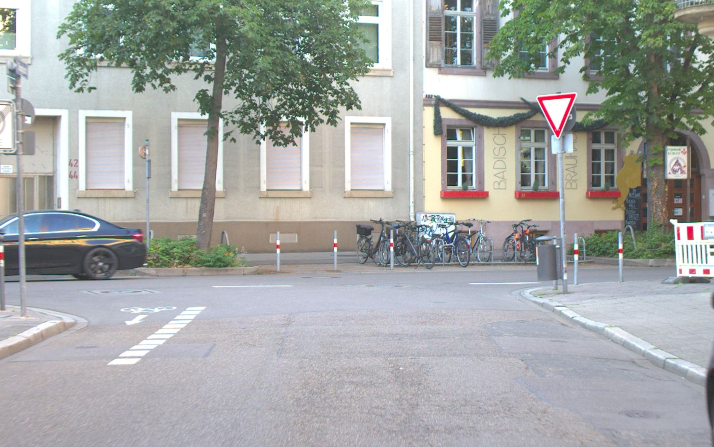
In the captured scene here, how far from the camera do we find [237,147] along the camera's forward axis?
4062cm

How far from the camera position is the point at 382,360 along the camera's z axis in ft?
46.8

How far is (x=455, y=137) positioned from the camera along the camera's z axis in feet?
141

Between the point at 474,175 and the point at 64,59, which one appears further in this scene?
the point at 474,175

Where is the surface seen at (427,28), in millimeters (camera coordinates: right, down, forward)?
(2047, -5578, 42647)

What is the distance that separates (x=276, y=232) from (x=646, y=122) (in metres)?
10.5

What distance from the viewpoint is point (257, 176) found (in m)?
40.8

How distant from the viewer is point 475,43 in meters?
43.8

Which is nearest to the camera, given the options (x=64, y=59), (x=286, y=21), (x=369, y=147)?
(x=286, y=21)

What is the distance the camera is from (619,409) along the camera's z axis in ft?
36.3

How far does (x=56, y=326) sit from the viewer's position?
1772 cm

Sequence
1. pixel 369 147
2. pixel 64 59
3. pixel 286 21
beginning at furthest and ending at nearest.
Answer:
pixel 369 147 → pixel 64 59 → pixel 286 21

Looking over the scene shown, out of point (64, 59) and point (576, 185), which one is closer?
point (64, 59)

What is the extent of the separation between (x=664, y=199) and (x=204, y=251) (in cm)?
1279

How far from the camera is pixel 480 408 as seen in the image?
1107 centimetres

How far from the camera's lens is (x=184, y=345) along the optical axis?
16.1 m

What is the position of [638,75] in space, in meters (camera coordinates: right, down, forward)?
(7.54, -3.95, 39.63)

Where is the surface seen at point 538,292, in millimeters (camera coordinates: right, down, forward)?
(3252, 1227, 26548)

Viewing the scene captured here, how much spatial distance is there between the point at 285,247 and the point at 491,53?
28.3ft

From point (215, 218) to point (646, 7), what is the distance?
1288cm

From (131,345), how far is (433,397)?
18.6ft

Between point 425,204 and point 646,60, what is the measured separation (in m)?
7.97
